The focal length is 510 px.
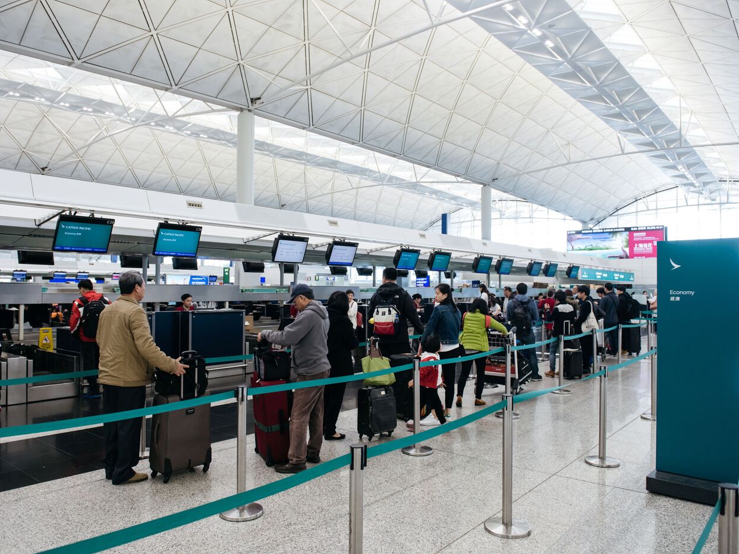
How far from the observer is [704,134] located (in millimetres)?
31142

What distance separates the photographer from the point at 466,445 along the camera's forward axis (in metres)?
6.11

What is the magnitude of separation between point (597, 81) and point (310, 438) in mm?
20694

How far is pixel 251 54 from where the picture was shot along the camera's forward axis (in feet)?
49.8

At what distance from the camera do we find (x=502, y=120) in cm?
2411

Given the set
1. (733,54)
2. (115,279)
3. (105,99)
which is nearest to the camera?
(733,54)

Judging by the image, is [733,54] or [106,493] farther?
[733,54]

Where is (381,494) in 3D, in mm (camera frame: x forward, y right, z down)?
(4533, 108, 1928)

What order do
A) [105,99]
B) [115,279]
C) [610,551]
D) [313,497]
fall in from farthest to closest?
1. [115,279]
2. [105,99]
3. [313,497]
4. [610,551]

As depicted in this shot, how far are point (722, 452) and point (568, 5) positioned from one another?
15040 mm

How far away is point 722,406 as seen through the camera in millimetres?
4364

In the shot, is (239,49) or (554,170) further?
(554,170)

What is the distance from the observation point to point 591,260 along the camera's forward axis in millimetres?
30265

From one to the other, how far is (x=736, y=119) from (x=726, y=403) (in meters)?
28.9

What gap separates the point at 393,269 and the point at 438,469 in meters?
2.78

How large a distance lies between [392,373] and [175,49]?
12337mm

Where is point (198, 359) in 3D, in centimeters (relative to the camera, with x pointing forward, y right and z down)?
(513, -174, 83)

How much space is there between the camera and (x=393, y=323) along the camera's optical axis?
6.87 meters

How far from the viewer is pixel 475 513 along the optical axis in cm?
419

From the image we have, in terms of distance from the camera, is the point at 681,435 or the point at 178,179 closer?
the point at 681,435

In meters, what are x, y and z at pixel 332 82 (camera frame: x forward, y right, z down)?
(17.98, -1.33, -6.85)

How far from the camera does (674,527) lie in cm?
395

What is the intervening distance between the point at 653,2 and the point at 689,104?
11.3 m
